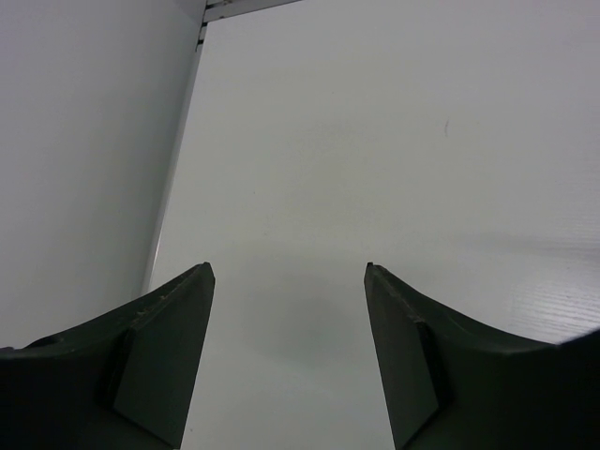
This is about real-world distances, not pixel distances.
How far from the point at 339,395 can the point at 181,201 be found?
0.994ft

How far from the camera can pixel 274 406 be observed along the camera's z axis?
361mm

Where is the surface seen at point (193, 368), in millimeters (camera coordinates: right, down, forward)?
(-37, 48, 123)

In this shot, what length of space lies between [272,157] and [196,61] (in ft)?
0.816

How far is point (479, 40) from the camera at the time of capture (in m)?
0.344

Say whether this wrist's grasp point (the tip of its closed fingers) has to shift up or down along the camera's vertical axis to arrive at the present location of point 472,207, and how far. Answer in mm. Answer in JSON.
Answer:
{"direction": "up", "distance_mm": 34}

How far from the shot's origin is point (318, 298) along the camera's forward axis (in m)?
0.363

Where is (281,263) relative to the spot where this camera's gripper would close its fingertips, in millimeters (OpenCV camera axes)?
(-16, 22, 240)

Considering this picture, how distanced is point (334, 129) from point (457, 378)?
1.177ft

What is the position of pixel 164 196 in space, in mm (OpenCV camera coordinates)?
(-202, -42, 531)

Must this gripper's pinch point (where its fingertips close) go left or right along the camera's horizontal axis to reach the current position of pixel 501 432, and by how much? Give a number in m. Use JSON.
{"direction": "right", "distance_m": 0.036}

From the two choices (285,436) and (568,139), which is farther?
(285,436)

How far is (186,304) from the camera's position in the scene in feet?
0.377

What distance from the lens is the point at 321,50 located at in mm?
426

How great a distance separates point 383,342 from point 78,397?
0.084 meters

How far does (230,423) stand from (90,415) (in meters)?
0.359

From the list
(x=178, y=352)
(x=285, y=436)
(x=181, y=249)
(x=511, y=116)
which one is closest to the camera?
(x=178, y=352)

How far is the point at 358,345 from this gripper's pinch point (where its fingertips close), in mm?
215

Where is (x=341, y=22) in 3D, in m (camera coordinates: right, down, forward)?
(0.044, -0.234, 0.421)

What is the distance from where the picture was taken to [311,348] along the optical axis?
355 mm

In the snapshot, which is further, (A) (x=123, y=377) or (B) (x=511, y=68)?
(B) (x=511, y=68)

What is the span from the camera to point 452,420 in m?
0.067

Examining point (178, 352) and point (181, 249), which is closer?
point (178, 352)

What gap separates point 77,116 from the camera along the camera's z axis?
47.5 centimetres

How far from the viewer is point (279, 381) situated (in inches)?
14.29

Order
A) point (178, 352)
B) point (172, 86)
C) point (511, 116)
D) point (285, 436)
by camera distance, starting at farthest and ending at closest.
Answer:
point (172, 86), point (285, 436), point (511, 116), point (178, 352)

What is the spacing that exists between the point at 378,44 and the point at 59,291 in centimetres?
49.5
